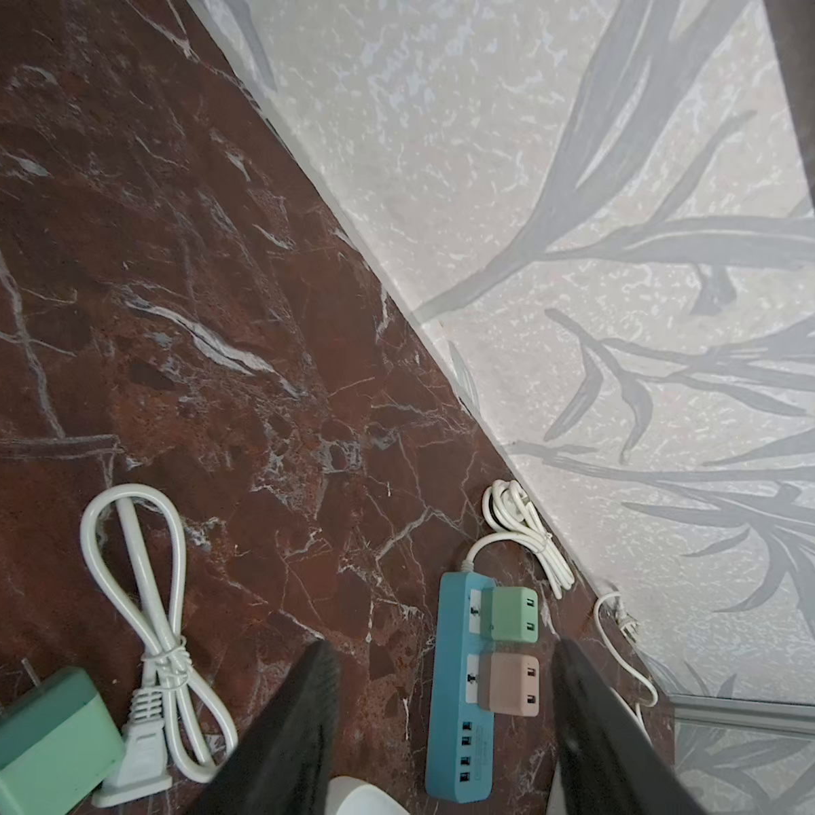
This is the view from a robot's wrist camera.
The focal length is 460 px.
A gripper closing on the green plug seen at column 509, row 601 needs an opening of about 5 cm.
